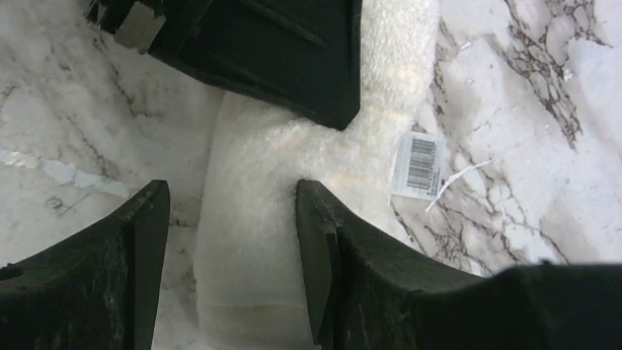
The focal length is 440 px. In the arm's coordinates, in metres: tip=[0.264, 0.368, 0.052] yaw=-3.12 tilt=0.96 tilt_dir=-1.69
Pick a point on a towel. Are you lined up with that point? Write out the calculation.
Towel: pixel (277, 149)
Spot straight below the gripper: (234, 189)
Gap right in the image ≈ 0.014 m
Gap up in the image ≈ 0.013 m
Image right, in the arm's axes = (cos(yaw), sin(yaw)) = (cos(-3.12), sin(-3.12)) = (-1.000, -0.022)
Image up, in the arm's axes = (-sin(yaw), cos(yaw)) = (0.022, -1.000)
Move = gap right × image right + gap up × image up = 0.014 × (-1.000, -0.022) + 0.013 × (0.022, -1.000) = (-0.014, -0.013) m
New position = tip + move = (0.264, 0.368) + (-0.014, -0.013) = (0.250, 0.355) m
Length of the move = √((-0.014)² + (-0.013)²) = 0.019 m
Lined up (within 0.02 m)? 0.019 < 0.02, so yes
